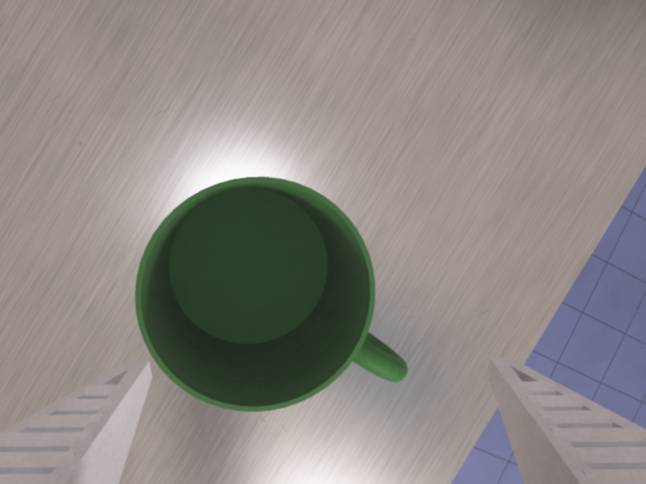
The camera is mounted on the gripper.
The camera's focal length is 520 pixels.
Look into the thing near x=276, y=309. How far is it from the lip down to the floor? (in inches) 2.8 in
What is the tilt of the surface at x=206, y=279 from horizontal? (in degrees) 0 deg
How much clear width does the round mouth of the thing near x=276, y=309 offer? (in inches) 3.2 in
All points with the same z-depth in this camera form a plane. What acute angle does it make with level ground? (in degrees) 12 deg
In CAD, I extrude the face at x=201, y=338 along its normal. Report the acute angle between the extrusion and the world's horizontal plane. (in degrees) 3 deg
